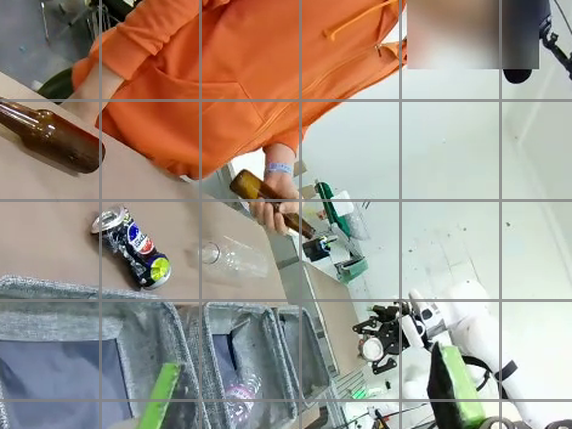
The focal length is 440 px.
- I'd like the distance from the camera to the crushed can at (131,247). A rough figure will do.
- 60cm.
